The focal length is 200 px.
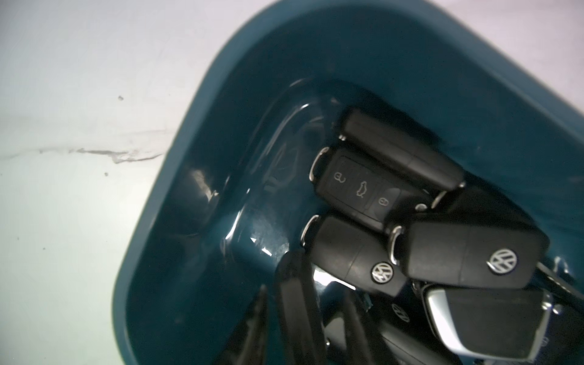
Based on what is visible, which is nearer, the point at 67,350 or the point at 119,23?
the point at 119,23

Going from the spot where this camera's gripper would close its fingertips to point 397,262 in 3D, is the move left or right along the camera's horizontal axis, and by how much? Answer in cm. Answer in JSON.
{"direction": "right", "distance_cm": 5.1}

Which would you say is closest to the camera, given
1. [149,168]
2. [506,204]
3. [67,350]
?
[506,204]

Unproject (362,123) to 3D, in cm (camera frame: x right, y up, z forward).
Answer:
(2.6, 2.4, 8.9)

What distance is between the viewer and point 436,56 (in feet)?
0.20

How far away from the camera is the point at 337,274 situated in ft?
0.38

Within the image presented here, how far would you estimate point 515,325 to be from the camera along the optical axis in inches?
4.19

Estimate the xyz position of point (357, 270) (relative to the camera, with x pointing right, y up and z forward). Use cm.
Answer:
(3.1, -4.6, 11.5)

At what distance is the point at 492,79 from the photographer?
0.184 ft

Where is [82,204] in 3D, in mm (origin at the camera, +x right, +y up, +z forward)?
(-143, -13, 133)

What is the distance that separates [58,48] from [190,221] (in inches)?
4.95

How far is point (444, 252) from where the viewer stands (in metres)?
0.10

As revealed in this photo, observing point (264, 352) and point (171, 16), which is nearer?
point (264, 352)

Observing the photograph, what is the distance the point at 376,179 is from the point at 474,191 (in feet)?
0.17

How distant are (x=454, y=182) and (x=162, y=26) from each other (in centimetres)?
16.6

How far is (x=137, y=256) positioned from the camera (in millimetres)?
66

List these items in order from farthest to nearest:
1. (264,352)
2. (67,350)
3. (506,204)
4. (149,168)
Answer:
(67,350) → (149,168) → (506,204) → (264,352)

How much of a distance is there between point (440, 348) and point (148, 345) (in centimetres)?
15.0

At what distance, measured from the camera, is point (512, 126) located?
6.7 centimetres

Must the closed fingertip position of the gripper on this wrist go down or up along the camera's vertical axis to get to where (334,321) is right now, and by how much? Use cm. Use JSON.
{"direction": "down", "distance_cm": 3.0}

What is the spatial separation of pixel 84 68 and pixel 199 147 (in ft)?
0.38

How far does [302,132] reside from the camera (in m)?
0.12

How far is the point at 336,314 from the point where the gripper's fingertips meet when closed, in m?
0.05

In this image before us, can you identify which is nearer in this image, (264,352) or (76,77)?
(264,352)

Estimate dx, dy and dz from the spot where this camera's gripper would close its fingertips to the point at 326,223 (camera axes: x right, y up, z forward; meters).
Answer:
(0.013, 0.030, 0.016)

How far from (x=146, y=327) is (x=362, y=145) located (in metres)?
0.12

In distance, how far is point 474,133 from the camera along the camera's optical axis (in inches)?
3.17
